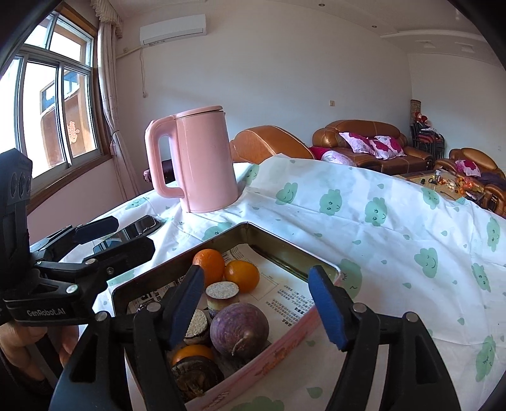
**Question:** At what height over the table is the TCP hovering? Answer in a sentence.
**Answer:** I'd estimate 82 mm.

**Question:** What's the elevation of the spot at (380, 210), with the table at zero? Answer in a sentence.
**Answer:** Its height is 17 mm.

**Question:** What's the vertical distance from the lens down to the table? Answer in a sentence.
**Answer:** It's 179 mm up.

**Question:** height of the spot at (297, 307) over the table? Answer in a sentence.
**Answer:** It's 0 mm up.

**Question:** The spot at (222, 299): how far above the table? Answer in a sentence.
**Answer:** It's 33 mm up.

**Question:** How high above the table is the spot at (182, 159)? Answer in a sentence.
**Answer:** Its height is 113 mm.

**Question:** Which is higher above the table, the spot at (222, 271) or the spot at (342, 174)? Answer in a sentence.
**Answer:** It's the spot at (342, 174).

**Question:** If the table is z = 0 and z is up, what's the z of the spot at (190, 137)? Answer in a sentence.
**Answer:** Its height is 153 mm.

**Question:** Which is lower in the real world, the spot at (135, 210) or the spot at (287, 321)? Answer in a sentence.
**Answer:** It's the spot at (287, 321).

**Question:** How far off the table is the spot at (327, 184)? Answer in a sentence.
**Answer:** It's 33 mm up.

